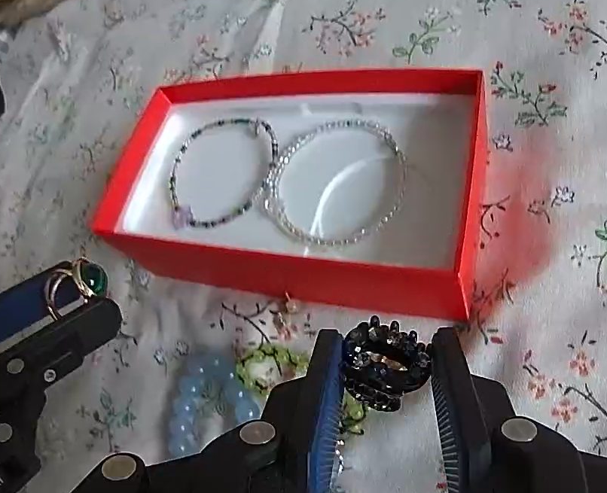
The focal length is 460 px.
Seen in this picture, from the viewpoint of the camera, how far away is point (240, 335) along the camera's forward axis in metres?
0.246

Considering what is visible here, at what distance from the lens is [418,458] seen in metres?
0.188

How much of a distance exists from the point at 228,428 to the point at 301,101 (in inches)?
6.90

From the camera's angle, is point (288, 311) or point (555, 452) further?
point (288, 311)

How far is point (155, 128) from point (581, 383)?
0.877 ft

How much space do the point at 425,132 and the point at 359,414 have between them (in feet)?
0.445

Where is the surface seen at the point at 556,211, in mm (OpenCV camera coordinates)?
(121, -16, 199)

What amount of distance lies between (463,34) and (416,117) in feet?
0.337

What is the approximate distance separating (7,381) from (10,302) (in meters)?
0.049

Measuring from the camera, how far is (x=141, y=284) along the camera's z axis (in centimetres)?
28.6

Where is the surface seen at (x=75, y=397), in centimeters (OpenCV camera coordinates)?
(-15.5, 9.9, 27.1)

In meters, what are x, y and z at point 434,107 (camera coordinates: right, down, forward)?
(0.060, -0.066, 0.206)

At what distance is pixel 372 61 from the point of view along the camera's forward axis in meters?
0.282

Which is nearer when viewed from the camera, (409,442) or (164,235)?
(409,442)

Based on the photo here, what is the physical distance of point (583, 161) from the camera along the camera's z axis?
0.202 metres

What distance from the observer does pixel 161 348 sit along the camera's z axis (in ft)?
0.868

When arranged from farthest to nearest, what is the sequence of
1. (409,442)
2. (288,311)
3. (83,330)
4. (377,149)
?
(288,311) > (377,149) > (409,442) > (83,330)

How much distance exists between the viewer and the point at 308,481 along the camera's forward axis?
72mm

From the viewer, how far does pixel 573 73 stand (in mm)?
222

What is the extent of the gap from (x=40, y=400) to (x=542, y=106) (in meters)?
0.270

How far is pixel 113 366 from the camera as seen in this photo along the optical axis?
27.0 centimetres

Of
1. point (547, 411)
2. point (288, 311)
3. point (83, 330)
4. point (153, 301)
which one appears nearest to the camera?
point (83, 330)

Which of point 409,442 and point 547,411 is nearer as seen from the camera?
point 547,411
